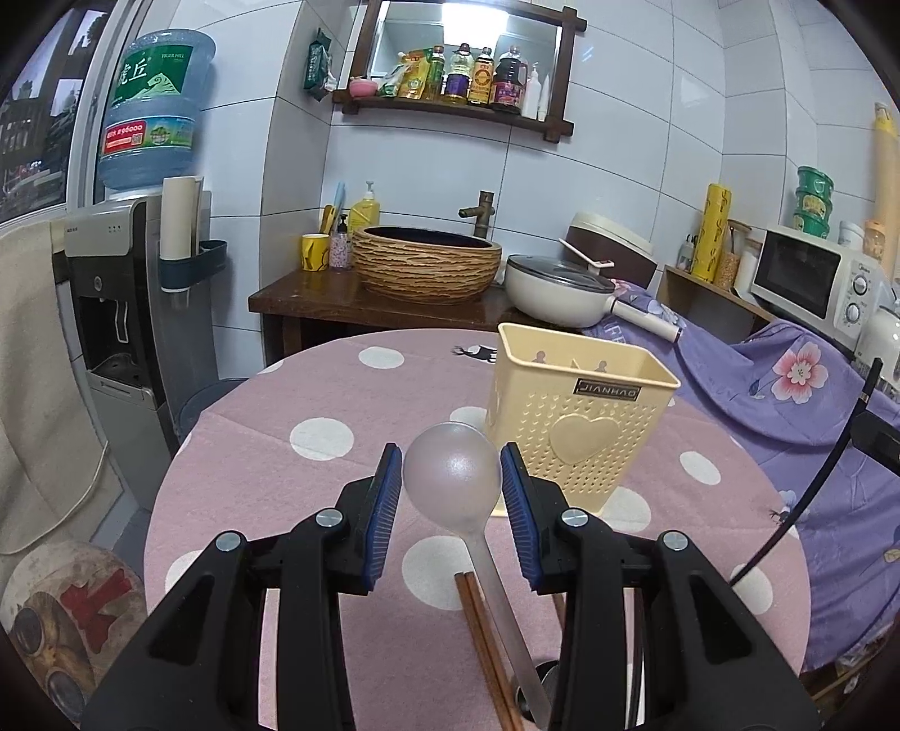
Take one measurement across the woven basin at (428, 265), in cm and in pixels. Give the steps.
Real span ~ 34.3 cm
Opposite edges: (351, 259), (495, 274)
Span in the image = sqrt((495 - 351)**2 + (274 - 259)**2) = 145 px
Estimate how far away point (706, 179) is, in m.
0.95
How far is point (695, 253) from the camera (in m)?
0.97
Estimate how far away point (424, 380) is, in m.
0.48
